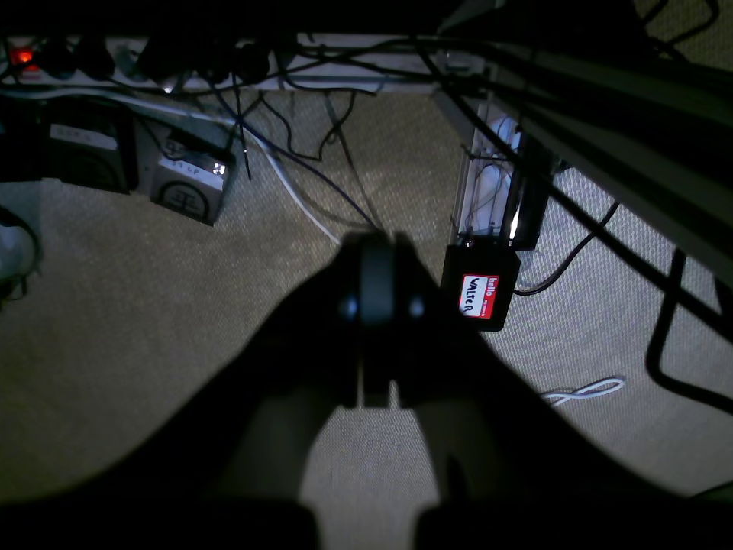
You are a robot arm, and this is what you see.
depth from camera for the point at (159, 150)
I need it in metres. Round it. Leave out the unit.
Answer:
0.60
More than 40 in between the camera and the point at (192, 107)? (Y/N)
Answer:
N
